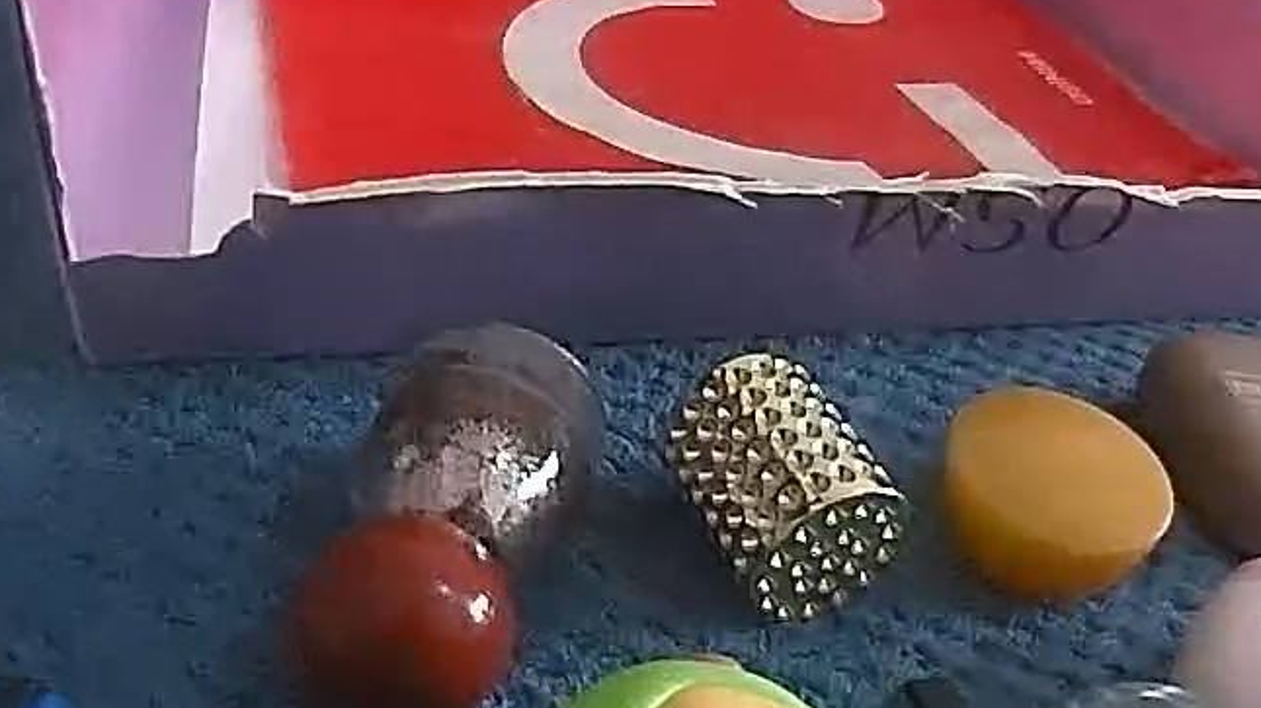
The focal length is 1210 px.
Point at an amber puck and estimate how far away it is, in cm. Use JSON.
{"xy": [1055, 490], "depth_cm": 16.0}
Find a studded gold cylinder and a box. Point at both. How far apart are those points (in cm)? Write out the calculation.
Studded gold cylinder: pixel (785, 490), depth ≈ 15.1 cm
Box: pixel (869, 285), depth ≈ 20.0 cm
Gap across the image ≈ 4.2 cm
Depth gap = 20.0 − 15.1 = 4.9 cm
Distance = √(gap across the image² + depth gap²) = √(4.2² + 4.9²) = 6.5 cm
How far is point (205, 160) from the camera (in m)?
0.255
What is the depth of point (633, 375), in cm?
20.2
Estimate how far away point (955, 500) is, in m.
0.165
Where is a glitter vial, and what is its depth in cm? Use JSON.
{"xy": [488, 432], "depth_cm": 15.4}
